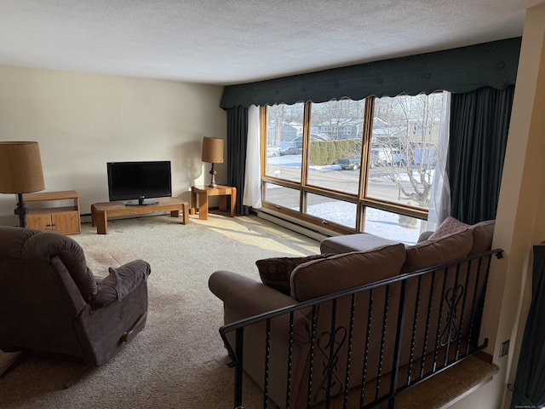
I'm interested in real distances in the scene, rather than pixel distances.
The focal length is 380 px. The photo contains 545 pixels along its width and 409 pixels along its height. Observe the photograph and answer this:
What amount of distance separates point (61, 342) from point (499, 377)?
289 cm

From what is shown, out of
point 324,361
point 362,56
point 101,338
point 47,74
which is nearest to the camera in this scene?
point 324,361

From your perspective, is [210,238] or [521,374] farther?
[210,238]

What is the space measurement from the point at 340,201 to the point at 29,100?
4560 millimetres

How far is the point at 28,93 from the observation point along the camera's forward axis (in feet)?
17.6

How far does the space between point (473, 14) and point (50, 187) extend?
5710mm

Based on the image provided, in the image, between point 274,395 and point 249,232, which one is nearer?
point 274,395

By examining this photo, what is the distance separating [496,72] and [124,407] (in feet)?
11.8

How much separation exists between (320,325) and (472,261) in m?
1.18

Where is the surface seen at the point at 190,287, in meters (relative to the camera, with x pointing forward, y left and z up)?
(3.79, 0.81, -0.82)

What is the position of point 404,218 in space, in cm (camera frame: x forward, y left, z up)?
(441, -151, -16)

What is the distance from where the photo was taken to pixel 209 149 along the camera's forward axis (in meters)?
6.47

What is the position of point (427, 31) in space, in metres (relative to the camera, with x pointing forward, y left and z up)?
(2.90, -1.18, 1.30)

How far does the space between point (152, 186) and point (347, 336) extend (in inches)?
189

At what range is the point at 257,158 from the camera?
656 centimetres

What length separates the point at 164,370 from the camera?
250 cm

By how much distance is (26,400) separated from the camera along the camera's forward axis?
2.20 metres

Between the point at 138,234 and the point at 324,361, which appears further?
the point at 138,234

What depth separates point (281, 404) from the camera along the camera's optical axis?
206 centimetres

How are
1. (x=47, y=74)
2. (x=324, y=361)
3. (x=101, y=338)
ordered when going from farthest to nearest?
(x=47, y=74)
(x=101, y=338)
(x=324, y=361)

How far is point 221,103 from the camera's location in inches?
273

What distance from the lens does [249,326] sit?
2.24 meters

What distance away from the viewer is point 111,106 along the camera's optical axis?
5.98 m
